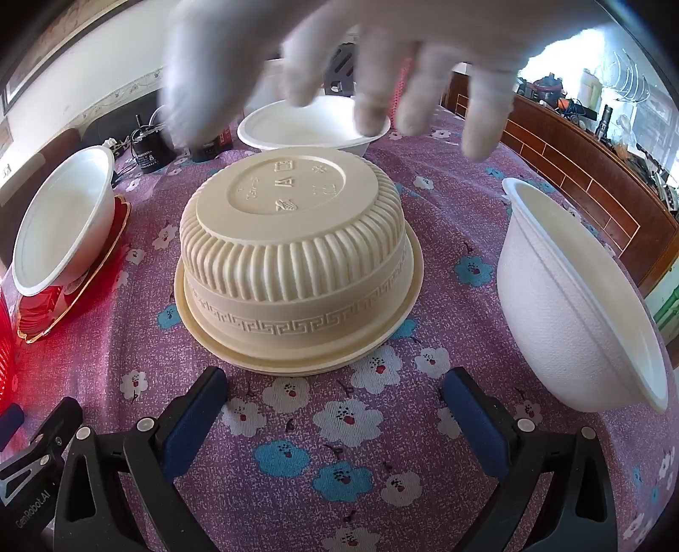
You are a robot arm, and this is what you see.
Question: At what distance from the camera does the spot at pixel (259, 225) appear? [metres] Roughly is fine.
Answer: 0.09 metres

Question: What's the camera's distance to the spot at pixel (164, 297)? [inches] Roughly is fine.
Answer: 6 inches

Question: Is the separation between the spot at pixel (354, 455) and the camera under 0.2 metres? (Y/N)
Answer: Y

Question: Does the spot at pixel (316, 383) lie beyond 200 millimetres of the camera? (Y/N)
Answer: N

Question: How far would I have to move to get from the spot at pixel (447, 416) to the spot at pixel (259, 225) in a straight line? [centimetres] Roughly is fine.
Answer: 11 centimetres

